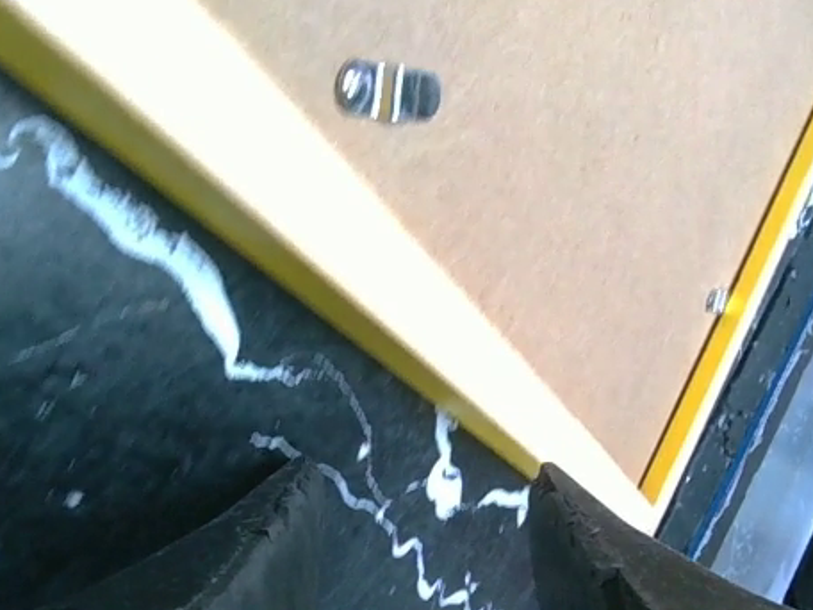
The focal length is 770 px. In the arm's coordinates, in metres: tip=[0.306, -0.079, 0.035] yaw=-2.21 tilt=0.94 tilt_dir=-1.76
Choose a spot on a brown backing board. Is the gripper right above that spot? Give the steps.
Brown backing board: pixel (628, 63)
Going straight down, the gripper lands at: (353, 442)
Gap right in the picture ≈ 0.087 m
Gap up in the picture ≈ 0.066 m
Picture right, in the arm's axes = (cos(yaw), sin(yaw)) = (cos(-2.21), sin(-2.21)) = (-0.597, -0.803)
Picture up, in the arm's axes = (-sin(yaw), cos(yaw)) = (0.803, -0.597)
Move = gap right · picture right + gap up · picture up = 0.087 · (-0.597, -0.803) + 0.066 · (0.803, -0.597) = (0.001, -0.109) m
Goal = tip + move = (0.306, -0.079) + (0.001, -0.109) = (0.307, -0.188) m
Distance to move = √(0.001² + (-0.109)²) = 0.109 m
Lined up (within 0.02 m)? 0.109 ≥ 0.02, so no
